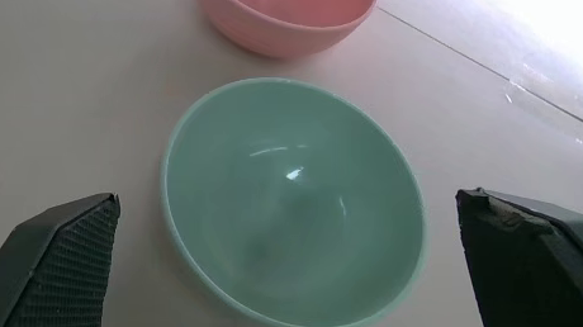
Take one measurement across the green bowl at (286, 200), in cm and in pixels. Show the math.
Actual size: about 12.2 cm
Opposite edges: (192, 106), (390, 303)
Size in the image = sqrt((390 - 192)^2 + (303 - 106)^2) = 279 px
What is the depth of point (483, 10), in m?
0.481
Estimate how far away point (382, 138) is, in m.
0.260
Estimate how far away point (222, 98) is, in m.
0.241
